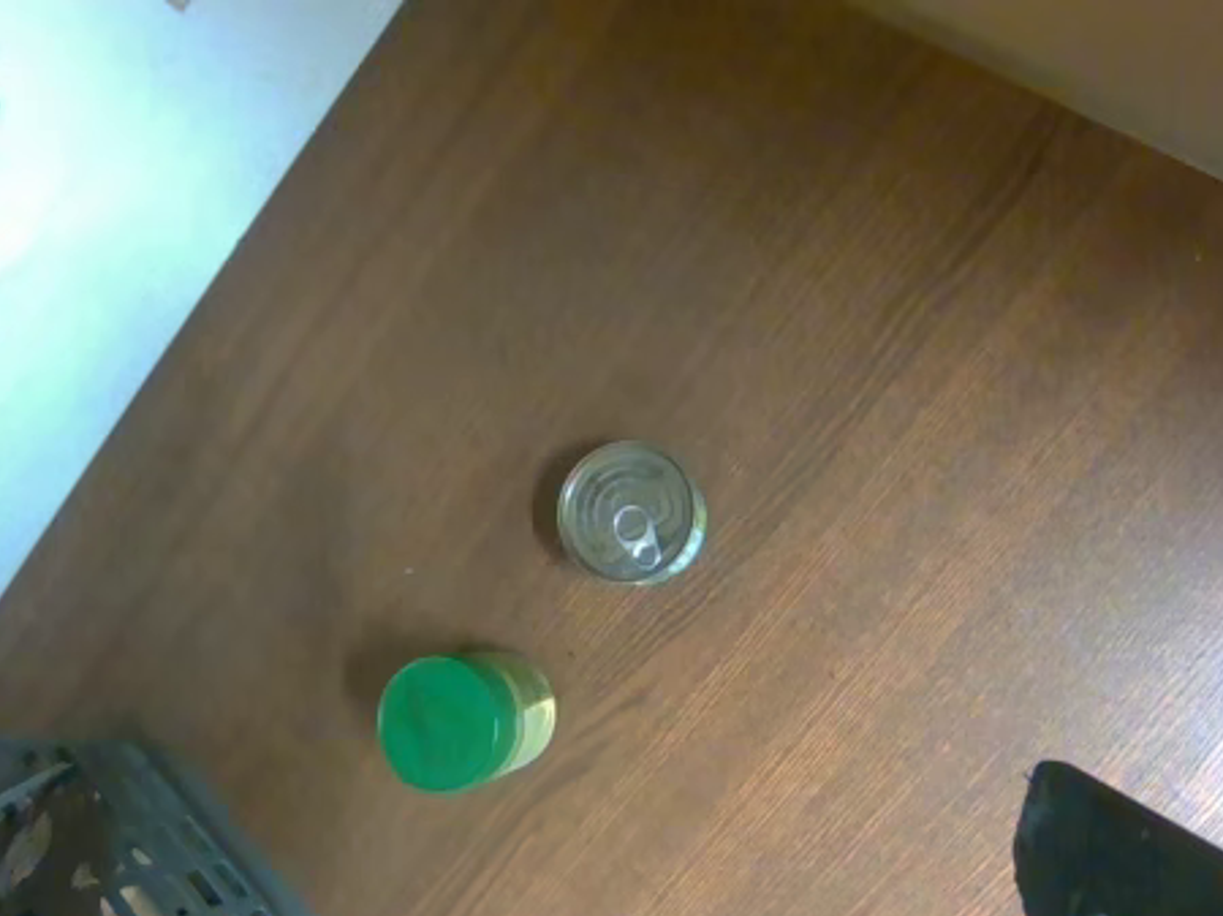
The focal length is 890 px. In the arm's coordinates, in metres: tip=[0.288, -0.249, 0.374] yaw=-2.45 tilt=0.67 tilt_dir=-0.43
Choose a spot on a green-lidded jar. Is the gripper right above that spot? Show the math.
Green-lidded jar: pixel (471, 708)
Where the gripper would land: (814, 672)
Offset right in the image ~ -0.154 m
Offset up in the image ~ -0.017 m
Image right, in the arm's axes = (cos(yaw), sin(yaw)) = (cos(-2.45), sin(-2.45)) = (-0.770, -0.638)
Image up, in the arm's axes = (-sin(yaw), cos(yaw)) = (0.638, -0.770)
Move = offset right * image right + offset up * image up = -0.154 * (-0.770, -0.638) + (-0.017) * (0.638, -0.770) = (0.108, 0.111) m
New position = tip + move = (0.288, -0.249) + (0.108, 0.111) = (0.396, -0.138) m
Length of the move = sqrt(0.108**2 + 0.111**2) = 0.155 m
Lined up (within 0.02 m)? 0.155 >= 0.02, so no
